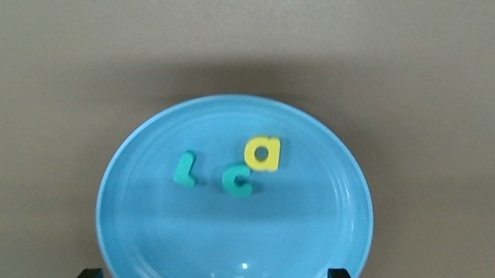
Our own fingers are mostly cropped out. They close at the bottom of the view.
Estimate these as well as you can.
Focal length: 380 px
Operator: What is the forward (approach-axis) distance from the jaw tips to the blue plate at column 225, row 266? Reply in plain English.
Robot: Close to 0.133 m.
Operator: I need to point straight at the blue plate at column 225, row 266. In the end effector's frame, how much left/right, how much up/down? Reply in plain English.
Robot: Move 0.002 m left and 0.056 m down.
